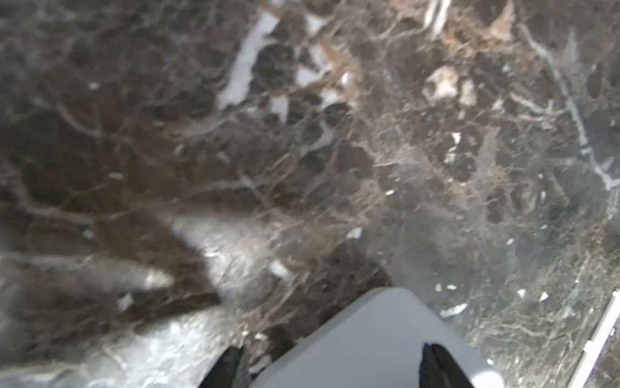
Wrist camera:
Camera-to-spot at [180, 232] range? Roughly is fine. Answer: 100 millimetres
how about the spot at [169, 56], is it farther than 200 millimetres from the camera
Write 1 for yes and 0 for no. Answer: 0
Find the real distance, not the image one, between the spot at [169, 56] and the spot at [180, 232]. Roughly is fine. Answer: 42 millimetres
